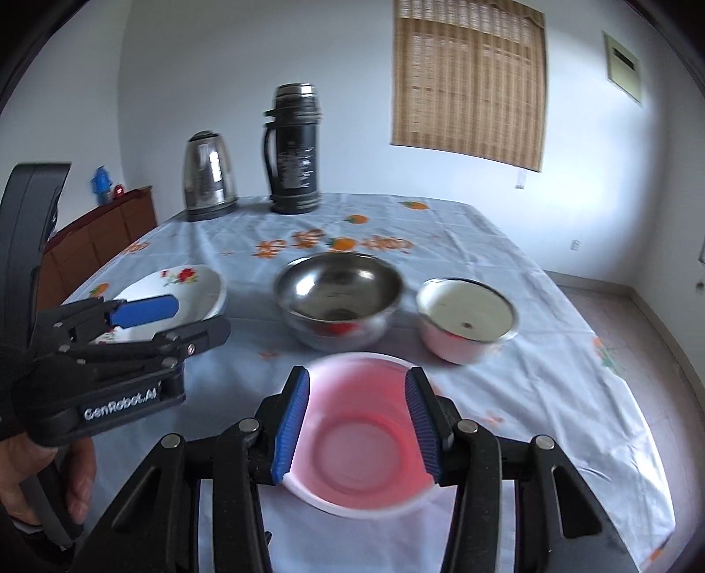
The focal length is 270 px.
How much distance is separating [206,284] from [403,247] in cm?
32.9

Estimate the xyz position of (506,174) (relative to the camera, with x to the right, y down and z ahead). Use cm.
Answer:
(110.8, -94.9, 160.3)

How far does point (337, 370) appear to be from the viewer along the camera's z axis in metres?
0.188

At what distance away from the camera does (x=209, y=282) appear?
0.297m

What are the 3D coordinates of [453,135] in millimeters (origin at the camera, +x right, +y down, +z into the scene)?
(680, -1170, 1531)

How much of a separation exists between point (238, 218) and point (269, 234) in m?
0.173

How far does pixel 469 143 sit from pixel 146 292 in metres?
1.995

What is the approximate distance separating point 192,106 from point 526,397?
250.8 centimetres

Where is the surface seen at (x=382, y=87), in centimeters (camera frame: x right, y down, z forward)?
(18.1, -143.1, 136.3)

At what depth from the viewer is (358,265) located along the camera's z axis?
0.976ft

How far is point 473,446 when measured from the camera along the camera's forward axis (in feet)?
0.216

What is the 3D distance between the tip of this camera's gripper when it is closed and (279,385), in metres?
0.125

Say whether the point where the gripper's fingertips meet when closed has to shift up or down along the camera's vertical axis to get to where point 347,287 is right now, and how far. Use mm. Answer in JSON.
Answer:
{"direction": "up", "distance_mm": 54}

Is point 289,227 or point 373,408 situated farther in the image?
point 289,227

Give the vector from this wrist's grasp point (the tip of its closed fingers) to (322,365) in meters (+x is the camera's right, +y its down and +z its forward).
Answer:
(-0.024, 0.006, 0.055)

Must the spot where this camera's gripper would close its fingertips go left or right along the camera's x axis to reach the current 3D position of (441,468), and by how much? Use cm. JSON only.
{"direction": "right", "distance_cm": 2.4}

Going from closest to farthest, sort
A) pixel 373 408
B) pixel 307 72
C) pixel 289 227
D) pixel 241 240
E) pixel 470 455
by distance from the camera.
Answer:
pixel 470 455 < pixel 373 408 < pixel 241 240 < pixel 289 227 < pixel 307 72

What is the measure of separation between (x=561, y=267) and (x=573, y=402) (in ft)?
7.936

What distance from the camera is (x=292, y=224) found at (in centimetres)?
56.3

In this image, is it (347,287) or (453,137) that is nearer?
(347,287)

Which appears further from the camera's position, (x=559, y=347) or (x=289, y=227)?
(x=289, y=227)

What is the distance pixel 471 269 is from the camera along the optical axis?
0.417 m

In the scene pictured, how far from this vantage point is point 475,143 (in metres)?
1.532

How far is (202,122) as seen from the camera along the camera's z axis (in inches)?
59.49

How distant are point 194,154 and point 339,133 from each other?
1.339 m

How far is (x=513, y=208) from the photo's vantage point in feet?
5.687

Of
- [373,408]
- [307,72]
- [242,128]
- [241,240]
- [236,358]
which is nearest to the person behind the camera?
[373,408]
